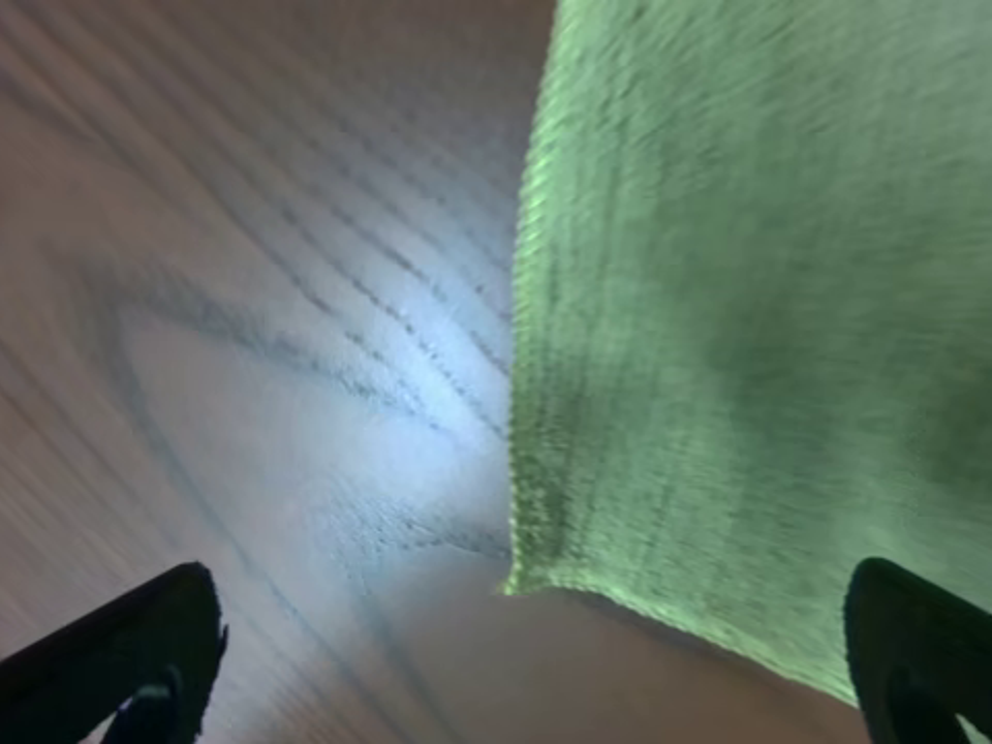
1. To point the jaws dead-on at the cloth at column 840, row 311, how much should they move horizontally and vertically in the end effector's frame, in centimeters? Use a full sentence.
Aligning the claw with the cloth at column 840, row 311 in the tool frame takes 5.7cm to the right and 3.0cm up.
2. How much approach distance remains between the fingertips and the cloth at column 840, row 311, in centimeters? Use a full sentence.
For the fingertips to be even with the cloth at column 840, row 311, the arm must advance 4.3cm.
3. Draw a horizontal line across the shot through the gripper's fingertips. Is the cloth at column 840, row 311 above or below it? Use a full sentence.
The cloth at column 840, row 311 appears above the gripper's fingertips in the shot.
